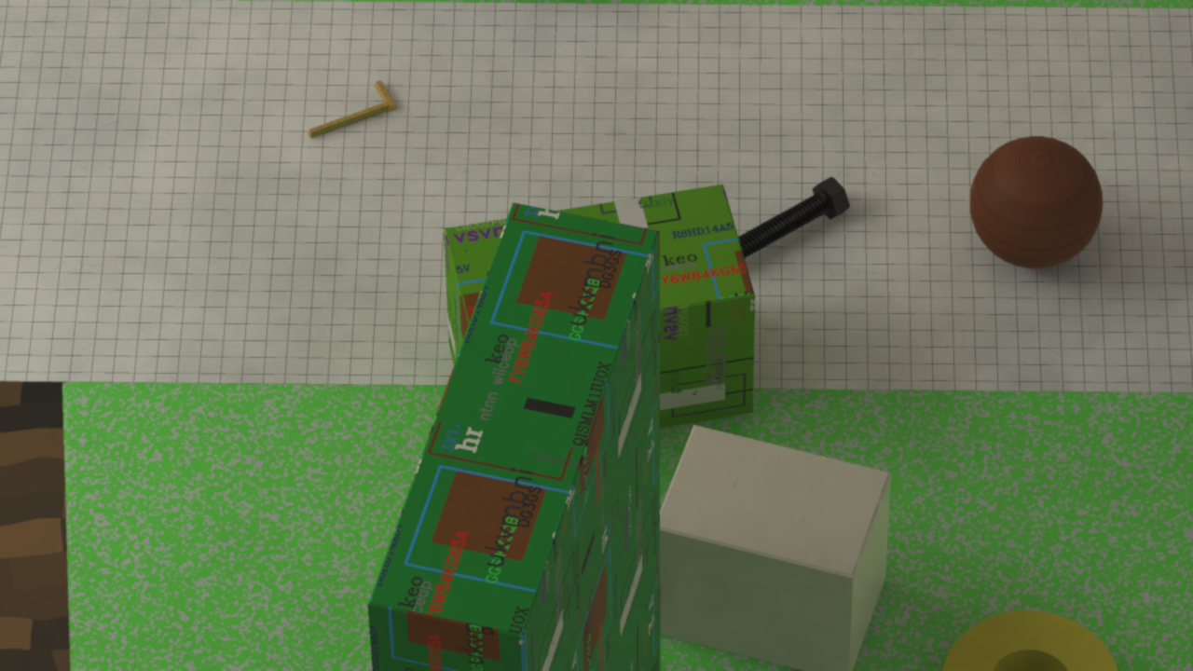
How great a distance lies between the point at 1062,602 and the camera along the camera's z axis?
2171mm

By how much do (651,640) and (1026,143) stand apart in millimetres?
302

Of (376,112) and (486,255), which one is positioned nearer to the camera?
(486,255)

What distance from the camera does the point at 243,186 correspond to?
231.6cm

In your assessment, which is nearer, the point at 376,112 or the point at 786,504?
the point at 786,504

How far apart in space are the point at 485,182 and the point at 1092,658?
367 mm

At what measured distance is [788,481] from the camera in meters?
2.12

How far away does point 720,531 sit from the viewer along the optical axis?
2105mm

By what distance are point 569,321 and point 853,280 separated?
0.40 metres

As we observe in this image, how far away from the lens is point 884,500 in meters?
2.12

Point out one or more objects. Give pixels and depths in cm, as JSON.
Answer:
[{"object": "bolt", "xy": [797, 216], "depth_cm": 228.7}, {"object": "ball", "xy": [1035, 202], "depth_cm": 224.0}]

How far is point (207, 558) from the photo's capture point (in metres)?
2.19

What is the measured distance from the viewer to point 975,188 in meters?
2.26

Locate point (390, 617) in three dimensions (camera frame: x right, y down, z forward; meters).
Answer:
(-0.071, 0.096, 1.821)

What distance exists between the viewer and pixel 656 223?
2.20 m

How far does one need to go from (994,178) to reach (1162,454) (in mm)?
138

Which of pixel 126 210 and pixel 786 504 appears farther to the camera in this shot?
pixel 126 210

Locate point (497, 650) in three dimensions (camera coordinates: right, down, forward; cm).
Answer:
(-3.4, 10.8, 181.9)
